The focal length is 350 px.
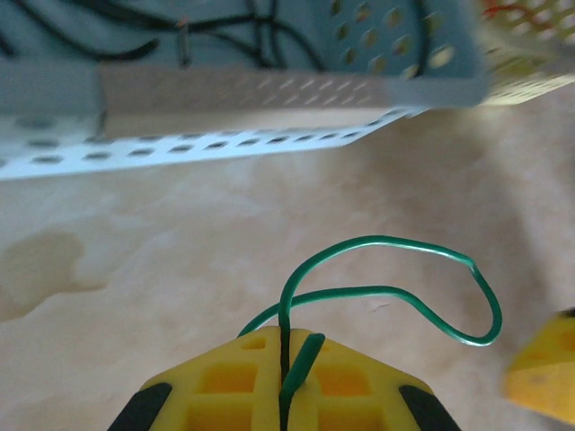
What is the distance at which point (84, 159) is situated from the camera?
0.392 feet

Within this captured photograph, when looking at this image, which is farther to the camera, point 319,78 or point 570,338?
point 570,338

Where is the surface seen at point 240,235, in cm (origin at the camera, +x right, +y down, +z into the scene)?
(-1.9, 0.8, 16.6)

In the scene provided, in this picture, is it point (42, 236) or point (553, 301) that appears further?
point (553, 301)

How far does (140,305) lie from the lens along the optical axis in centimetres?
14.0

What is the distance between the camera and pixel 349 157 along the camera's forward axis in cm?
20.9

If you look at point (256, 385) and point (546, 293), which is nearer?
point (256, 385)

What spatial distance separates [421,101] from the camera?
114mm

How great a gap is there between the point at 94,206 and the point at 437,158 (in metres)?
0.217

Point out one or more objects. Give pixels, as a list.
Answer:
- green cable [386, 239]

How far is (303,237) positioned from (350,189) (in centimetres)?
4.5

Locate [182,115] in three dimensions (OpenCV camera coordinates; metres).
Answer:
(-0.021, -0.022, 0.074)

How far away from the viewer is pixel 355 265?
19.5cm

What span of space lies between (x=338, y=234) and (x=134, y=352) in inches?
4.47

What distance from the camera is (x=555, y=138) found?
1.123 feet

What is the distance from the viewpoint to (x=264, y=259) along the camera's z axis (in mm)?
170

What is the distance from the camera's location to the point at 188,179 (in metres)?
0.160

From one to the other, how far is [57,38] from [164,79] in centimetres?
10.1
